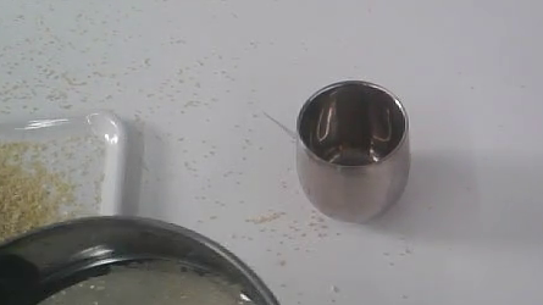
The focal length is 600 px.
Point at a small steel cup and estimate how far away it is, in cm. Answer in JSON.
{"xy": [352, 122], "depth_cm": 40.3}
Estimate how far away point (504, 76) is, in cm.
48.0
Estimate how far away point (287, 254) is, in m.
0.406
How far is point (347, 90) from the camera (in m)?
0.381
